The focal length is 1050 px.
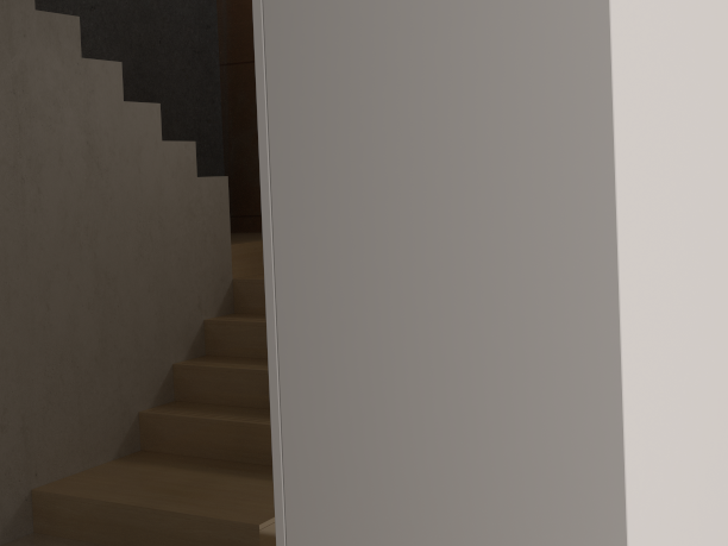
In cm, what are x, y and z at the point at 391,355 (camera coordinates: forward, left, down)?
(165, -4, 13)

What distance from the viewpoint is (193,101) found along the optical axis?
6.50 m

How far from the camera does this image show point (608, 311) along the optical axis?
1.46m

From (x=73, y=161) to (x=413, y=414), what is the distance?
130 inches

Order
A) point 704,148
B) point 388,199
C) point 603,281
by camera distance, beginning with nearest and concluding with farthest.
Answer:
point 603,281
point 388,199
point 704,148

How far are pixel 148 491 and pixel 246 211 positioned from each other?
271cm

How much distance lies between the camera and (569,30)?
145 centimetres

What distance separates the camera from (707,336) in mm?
1917

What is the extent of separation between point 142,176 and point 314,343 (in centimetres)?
343

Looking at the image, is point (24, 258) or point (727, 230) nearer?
point (727, 230)

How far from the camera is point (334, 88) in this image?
1651mm

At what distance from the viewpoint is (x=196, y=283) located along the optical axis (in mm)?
5317

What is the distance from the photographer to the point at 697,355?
185cm

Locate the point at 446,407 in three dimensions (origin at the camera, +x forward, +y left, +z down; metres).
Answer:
(1.61, -0.13, 0.20)

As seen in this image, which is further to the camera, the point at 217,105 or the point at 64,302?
the point at 217,105

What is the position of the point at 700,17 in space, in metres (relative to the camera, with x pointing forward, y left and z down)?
(1.88, -0.61, -0.46)

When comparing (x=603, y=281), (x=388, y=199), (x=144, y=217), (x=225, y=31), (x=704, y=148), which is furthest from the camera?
(x=225, y=31)

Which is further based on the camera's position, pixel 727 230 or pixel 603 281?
pixel 727 230

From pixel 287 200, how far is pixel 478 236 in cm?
34

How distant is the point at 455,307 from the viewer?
1.58 meters

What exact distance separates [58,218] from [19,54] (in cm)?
70

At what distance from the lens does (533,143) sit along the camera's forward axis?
4.90 ft

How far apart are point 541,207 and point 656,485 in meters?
0.47
